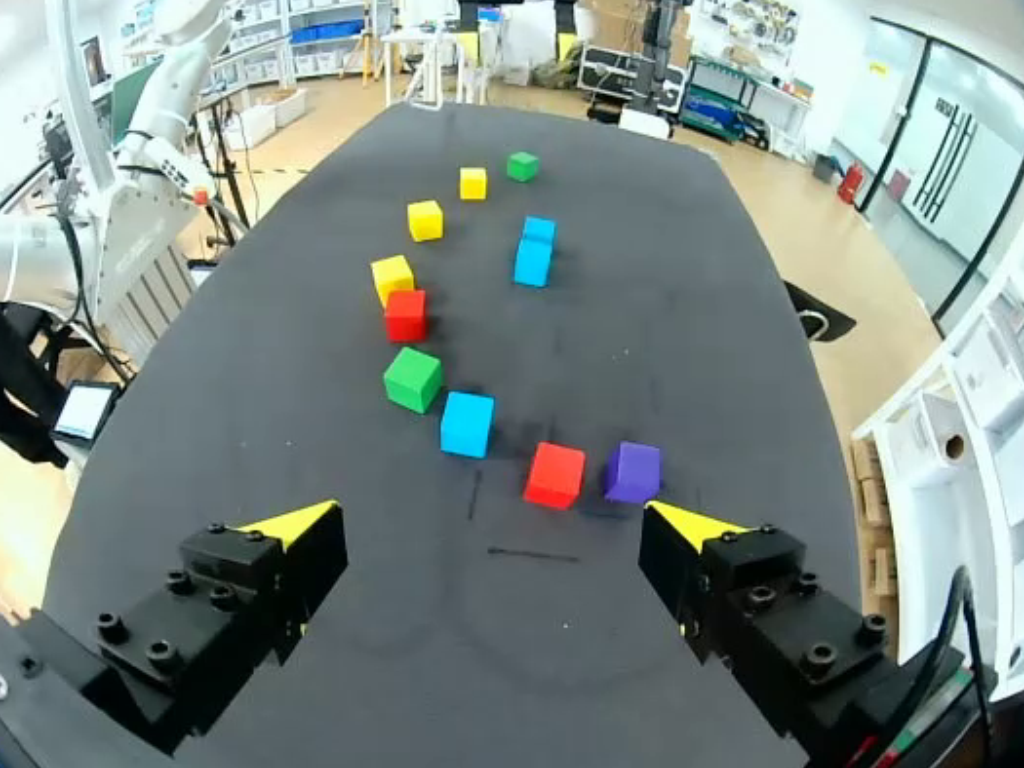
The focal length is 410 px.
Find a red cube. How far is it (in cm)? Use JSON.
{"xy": [554, 476], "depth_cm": 23.7}
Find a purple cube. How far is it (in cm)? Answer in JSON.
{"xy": [632, 472], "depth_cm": 24.3}
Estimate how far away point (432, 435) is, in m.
0.280
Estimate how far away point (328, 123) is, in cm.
237.5
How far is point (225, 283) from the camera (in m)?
0.362
